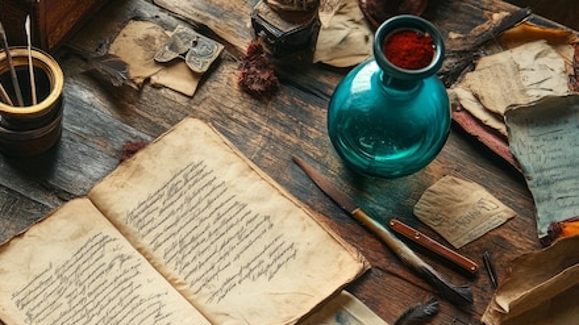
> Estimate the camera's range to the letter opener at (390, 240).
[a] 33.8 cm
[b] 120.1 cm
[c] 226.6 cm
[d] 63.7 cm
[b] 120.1 cm
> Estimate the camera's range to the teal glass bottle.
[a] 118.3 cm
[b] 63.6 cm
[a] 118.3 cm
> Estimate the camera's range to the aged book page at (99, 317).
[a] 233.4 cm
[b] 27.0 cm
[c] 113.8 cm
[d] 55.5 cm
[c] 113.8 cm
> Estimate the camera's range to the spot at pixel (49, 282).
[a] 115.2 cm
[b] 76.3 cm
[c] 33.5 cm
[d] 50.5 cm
[a] 115.2 cm
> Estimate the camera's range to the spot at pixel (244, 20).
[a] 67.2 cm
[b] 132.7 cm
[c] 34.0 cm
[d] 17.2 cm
[b] 132.7 cm
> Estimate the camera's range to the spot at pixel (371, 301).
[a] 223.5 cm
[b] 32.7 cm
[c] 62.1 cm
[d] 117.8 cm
[d] 117.8 cm
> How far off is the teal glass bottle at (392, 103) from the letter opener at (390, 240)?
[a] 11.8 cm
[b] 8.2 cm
[a] 11.8 cm
